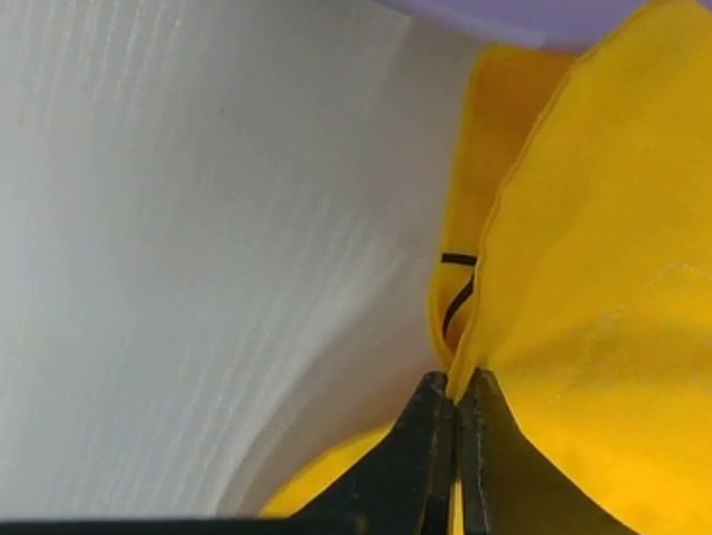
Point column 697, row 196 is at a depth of 140mm.
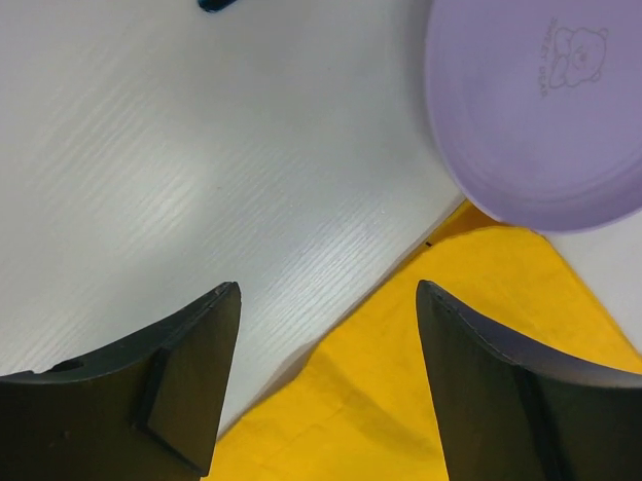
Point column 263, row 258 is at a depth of 241mm.
